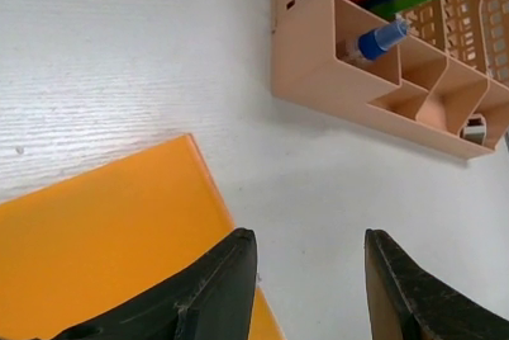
Q: remaining end effector advance to the peach file rack near (453, 71)? No need to be exact.
A: approximately 35 cm
Q: you're the gripper. is the orange notebook near (19, 270) less than 50 cm from your fingertips? (yes/no)
A: yes
Q: How far is the peach file rack near (453, 71) laterally from where the fingertips are? No need to be exact.
A: 14 cm right
